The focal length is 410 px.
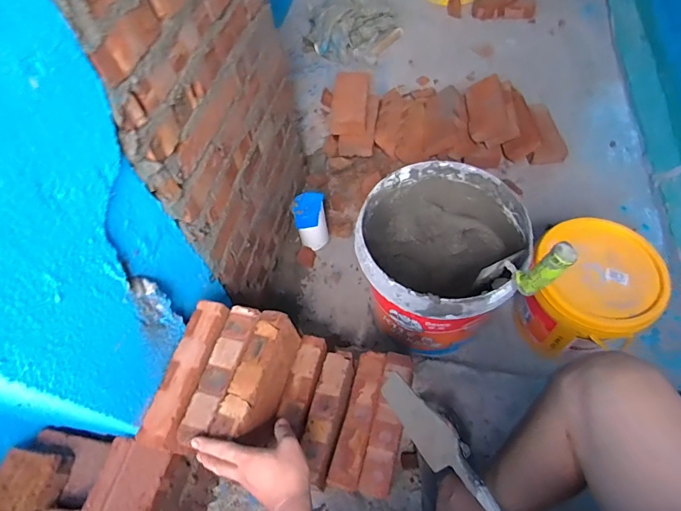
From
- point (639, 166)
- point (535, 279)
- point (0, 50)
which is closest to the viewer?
point (0, 50)

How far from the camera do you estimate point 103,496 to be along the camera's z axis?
67.1cm

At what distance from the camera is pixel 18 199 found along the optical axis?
0.391 meters

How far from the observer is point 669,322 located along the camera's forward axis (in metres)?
0.932

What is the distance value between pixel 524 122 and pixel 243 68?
0.862 m

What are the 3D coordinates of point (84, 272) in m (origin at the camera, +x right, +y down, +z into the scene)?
(-0.280, 0.019, 0.474)

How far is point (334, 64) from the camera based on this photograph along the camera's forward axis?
156.9 centimetres

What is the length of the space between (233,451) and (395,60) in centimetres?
146.8

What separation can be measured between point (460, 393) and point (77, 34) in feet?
2.851

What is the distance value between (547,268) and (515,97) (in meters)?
0.839

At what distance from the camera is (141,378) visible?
591 mm

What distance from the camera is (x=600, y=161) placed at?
49.04 inches

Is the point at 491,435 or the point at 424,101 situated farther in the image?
the point at 424,101

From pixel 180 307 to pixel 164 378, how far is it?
0.116 m

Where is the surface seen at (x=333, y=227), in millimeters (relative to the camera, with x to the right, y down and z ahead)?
(-18, -78, 1158)

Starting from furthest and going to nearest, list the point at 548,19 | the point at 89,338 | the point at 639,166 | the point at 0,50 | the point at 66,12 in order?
the point at 548,19
the point at 639,166
the point at 89,338
the point at 66,12
the point at 0,50

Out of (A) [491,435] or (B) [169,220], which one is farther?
(A) [491,435]

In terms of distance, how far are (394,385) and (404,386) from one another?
18 mm

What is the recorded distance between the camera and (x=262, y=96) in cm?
86.5

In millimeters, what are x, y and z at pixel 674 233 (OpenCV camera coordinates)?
(879, -59, 1030)

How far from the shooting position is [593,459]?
0.439 m

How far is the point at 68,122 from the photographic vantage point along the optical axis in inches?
16.92

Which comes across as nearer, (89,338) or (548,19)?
(89,338)
